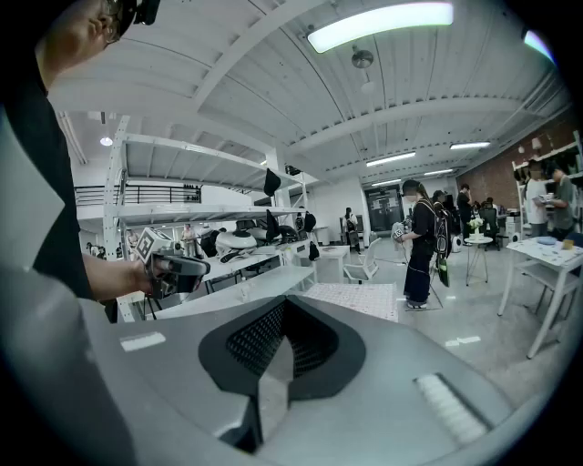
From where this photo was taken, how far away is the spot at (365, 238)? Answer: Somewhere near 4.627 metres.
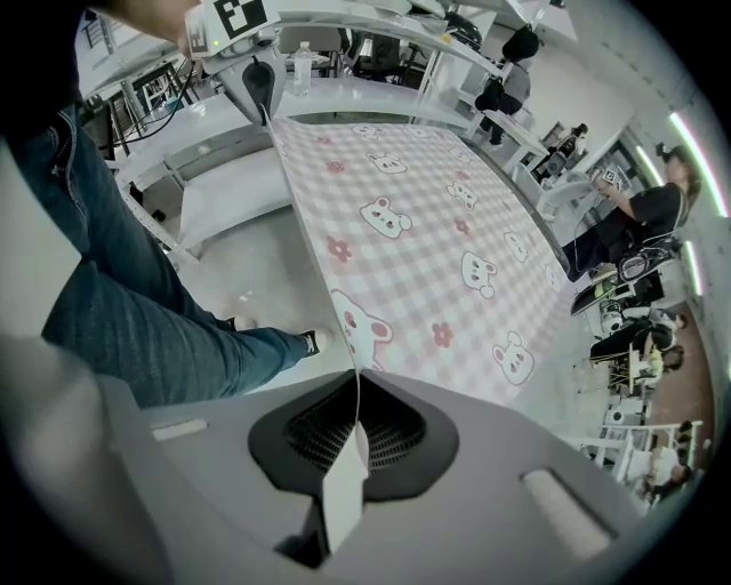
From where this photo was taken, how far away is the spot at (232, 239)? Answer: Somewhere near 0.902 metres.
